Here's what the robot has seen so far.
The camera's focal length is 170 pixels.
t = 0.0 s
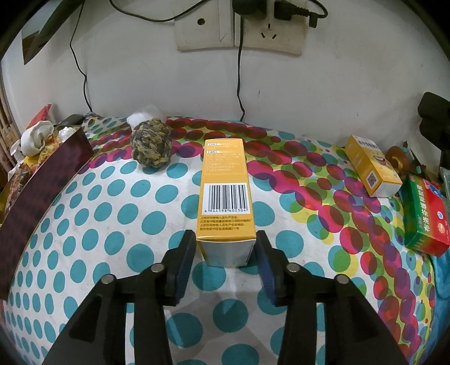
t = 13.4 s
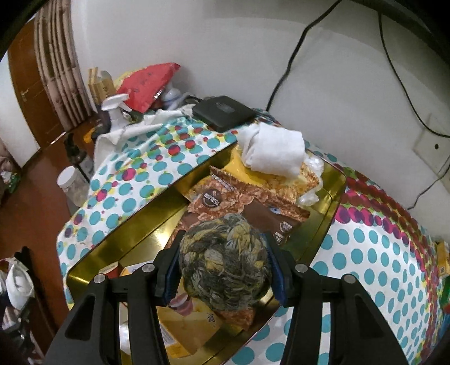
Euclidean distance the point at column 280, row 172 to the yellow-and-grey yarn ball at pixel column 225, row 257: 0.120 m
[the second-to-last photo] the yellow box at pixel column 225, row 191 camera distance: 0.100 m
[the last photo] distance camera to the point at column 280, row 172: 0.167 m
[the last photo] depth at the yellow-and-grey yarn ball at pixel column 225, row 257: 0.072 m
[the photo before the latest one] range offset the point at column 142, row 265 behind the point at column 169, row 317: 0.026 m
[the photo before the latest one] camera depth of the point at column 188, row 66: 0.204 m
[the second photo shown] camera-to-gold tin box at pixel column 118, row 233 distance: 0.149 m
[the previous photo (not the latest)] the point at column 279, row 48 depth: 0.149 m
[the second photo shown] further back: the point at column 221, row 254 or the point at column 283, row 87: the point at column 283, row 87
